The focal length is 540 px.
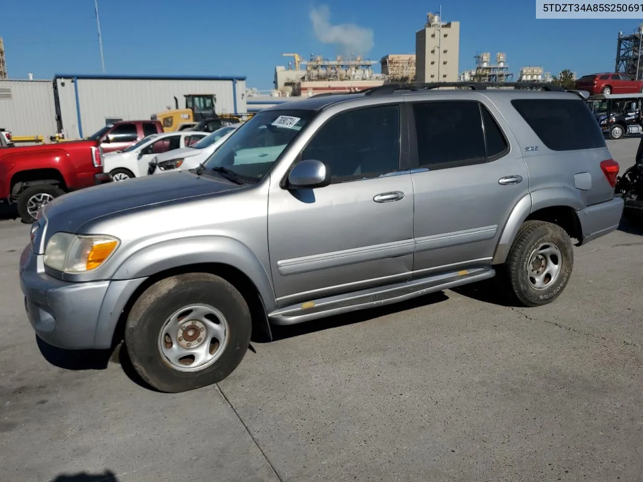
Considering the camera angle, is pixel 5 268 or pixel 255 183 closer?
pixel 255 183

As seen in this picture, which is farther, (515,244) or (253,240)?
(515,244)

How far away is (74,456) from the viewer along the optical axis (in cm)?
293

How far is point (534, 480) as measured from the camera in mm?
2645

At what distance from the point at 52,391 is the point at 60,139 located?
2753 centimetres

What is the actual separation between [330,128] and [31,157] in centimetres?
773

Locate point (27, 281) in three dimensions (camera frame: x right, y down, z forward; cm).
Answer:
(-185, 25, 339)

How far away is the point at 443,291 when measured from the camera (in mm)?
5558

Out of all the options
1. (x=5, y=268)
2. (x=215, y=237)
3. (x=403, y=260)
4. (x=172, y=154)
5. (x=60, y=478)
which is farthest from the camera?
(x=172, y=154)

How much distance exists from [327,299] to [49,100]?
39095 mm

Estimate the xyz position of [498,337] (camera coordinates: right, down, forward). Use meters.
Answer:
(1.42, 0.78, 4.31)

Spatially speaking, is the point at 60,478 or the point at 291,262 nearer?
the point at 60,478

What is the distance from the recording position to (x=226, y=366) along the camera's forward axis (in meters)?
3.62

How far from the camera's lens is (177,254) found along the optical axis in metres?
3.30

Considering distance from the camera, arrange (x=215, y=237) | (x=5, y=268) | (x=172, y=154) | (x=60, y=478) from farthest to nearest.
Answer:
(x=172, y=154) → (x=5, y=268) → (x=215, y=237) → (x=60, y=478)

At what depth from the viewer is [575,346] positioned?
13.5ft

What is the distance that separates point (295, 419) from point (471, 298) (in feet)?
8.63

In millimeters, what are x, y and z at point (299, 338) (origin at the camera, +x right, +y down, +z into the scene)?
(-179, 798, 4403)

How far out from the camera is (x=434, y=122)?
14.1 feet

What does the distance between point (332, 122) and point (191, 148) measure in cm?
767

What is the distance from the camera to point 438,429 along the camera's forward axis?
3087 mm

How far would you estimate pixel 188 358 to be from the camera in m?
3.56

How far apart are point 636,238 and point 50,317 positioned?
25.0 feet
